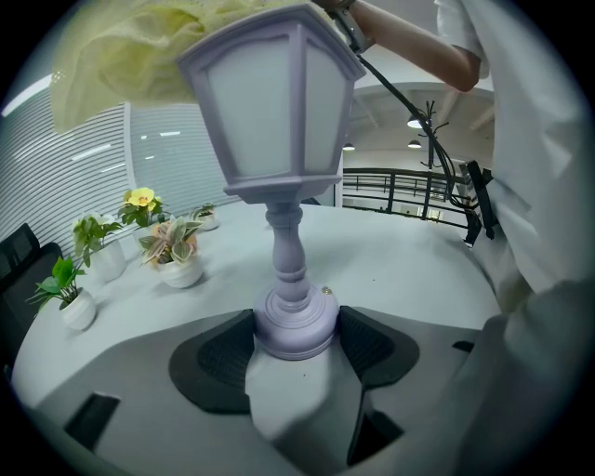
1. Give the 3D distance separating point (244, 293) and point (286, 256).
0.10 metres
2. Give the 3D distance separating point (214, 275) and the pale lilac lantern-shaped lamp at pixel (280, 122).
0.20 metres
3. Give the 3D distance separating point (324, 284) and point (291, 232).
0.10 metres
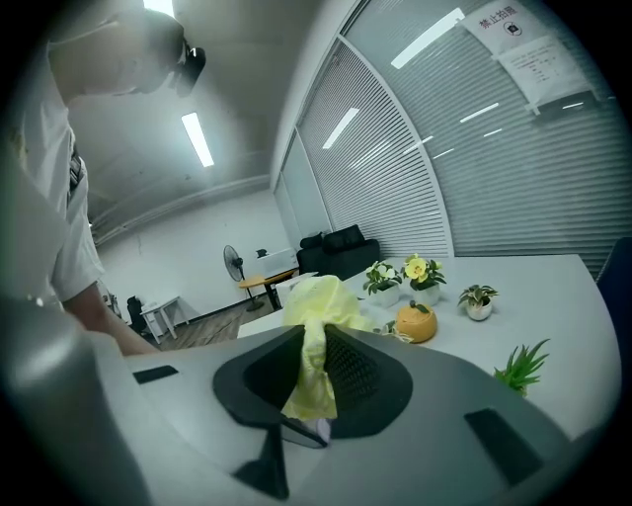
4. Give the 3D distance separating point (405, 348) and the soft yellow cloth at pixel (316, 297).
0.08 metres
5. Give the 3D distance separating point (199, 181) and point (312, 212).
2.86 metres
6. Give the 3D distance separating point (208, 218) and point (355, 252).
3.63 metres
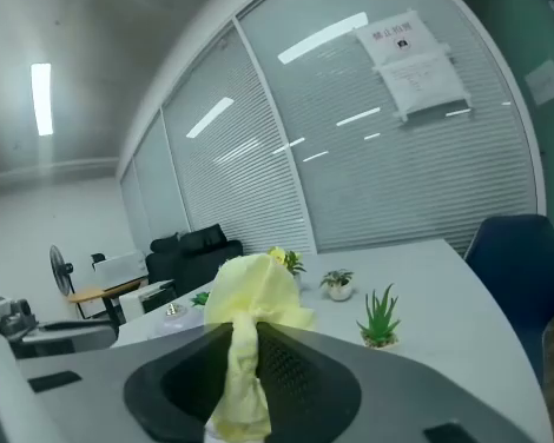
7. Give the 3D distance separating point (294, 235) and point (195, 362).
0.94 metres
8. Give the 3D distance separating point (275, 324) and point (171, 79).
2.14 metres
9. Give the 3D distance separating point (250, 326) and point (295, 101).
1.02 metres
